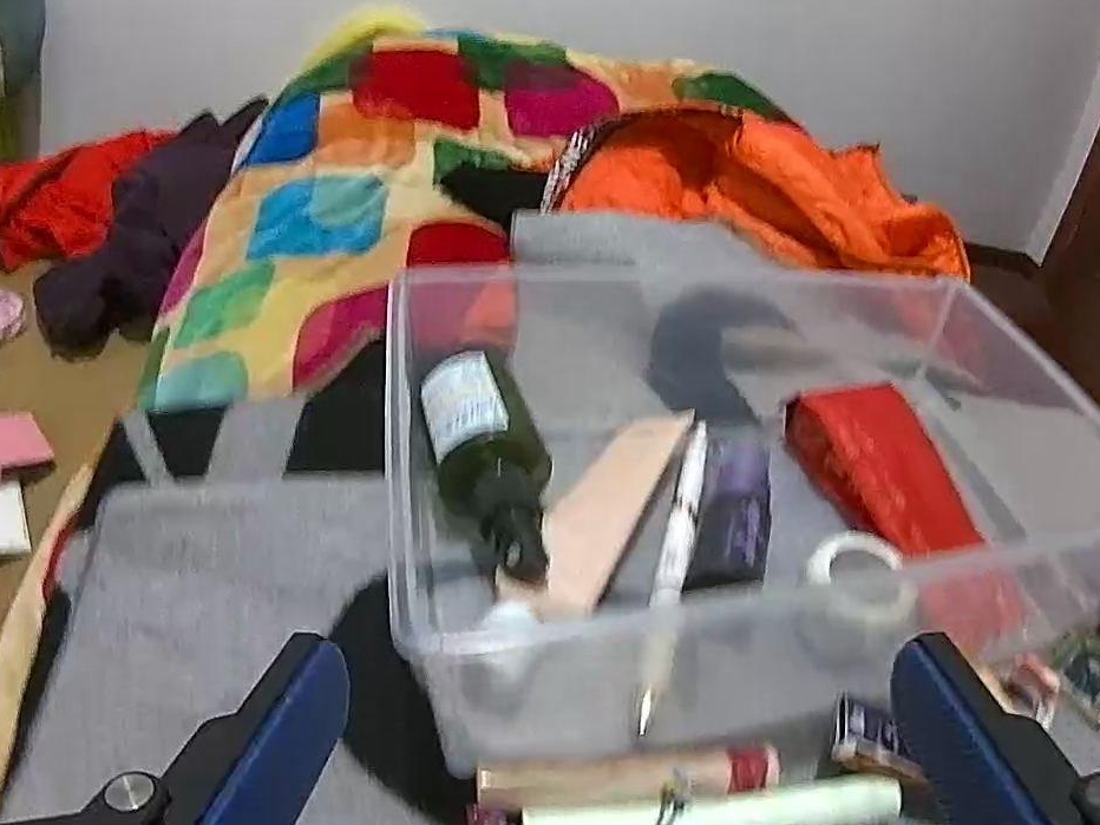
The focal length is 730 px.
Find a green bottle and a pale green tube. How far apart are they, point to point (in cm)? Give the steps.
Green bottle: pixel (486, 444), depth ≈ 23.9 cm
Pale green tube: pixel (846, 806), depth ≈ 17.7 cm
Offset in the image plane ≈ 14.8 cm
Depth offset = 23.9 − 17.7 = 6.2 cm
Total distance = √(offset in the image plane² + depth offset²) = √(14.8² + 6.2²) = 16.0 cm
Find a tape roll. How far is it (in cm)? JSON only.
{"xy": [866, 604], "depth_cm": 17.0}
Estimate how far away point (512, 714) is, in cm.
16.7
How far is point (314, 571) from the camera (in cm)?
22.8
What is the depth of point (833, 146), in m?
1.918
